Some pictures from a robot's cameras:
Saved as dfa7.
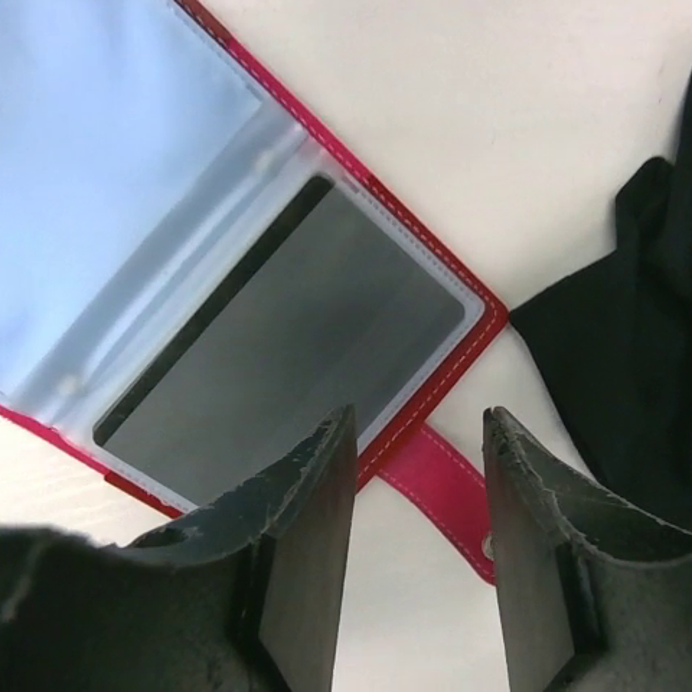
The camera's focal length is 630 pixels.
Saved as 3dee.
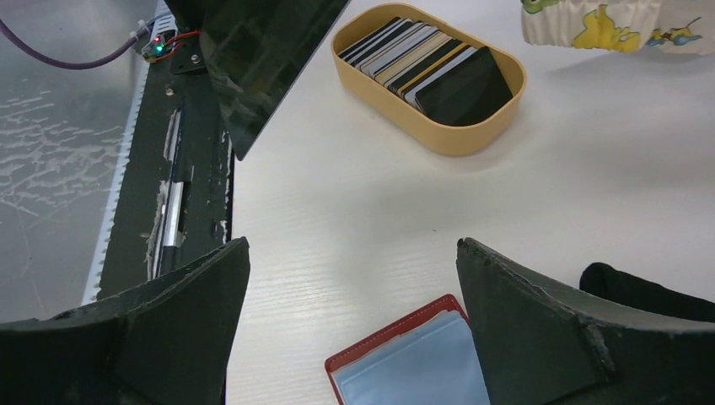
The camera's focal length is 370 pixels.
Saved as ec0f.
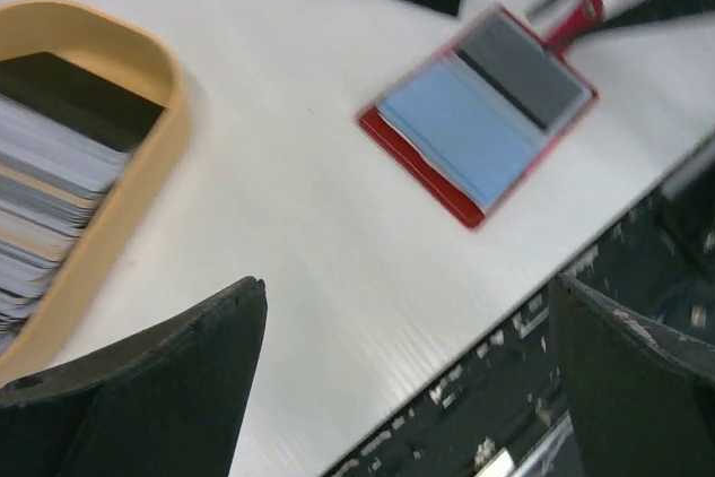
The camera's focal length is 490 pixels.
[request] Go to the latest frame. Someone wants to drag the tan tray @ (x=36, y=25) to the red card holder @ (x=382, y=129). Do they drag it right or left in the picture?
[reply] Right
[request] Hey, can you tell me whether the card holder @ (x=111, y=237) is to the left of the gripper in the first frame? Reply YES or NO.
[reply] YES
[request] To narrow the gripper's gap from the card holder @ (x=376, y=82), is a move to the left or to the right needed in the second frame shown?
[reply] Right
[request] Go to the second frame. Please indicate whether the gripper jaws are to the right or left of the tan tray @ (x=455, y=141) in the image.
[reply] Left
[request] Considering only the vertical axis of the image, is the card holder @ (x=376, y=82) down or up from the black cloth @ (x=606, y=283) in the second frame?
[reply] Up
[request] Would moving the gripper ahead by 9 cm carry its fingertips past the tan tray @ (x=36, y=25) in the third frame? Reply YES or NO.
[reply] NO
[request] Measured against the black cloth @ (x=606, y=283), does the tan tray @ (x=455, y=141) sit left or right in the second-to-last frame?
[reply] Left
